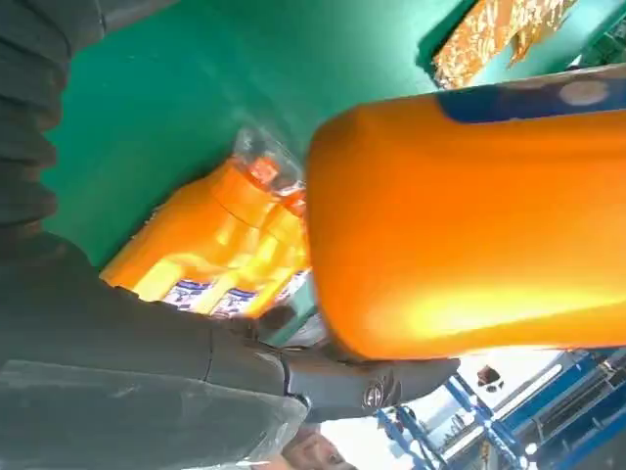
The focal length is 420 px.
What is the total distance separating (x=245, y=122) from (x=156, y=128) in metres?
0.071

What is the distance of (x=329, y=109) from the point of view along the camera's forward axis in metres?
0.374

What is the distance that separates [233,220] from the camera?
30.5cm

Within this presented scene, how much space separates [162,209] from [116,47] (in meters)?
0.123

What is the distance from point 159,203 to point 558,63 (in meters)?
0.734

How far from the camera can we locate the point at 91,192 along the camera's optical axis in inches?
10.48

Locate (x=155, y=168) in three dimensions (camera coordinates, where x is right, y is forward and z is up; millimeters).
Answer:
(-103, 287, 44)

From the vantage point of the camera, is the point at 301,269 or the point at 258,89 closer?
the point at 258,89

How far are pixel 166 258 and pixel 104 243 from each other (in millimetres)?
50

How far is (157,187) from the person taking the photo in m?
0.303

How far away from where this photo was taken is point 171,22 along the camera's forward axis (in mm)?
217

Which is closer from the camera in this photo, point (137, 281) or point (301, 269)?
point (137, 281)

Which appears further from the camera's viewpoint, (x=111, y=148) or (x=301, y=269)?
(x=301, y=269)

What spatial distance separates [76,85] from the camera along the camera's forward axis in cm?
21.1

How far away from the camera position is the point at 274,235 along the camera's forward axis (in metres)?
0.372

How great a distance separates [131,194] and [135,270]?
53mm

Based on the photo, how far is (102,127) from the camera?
0.237 metres

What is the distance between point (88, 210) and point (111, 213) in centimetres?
1.7

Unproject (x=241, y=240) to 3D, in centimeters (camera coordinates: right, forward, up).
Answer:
(-5.2, 31.6, -0.4)

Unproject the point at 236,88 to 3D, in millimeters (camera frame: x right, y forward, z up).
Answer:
(-49, 280, 95)

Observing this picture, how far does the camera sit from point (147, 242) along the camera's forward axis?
303mm
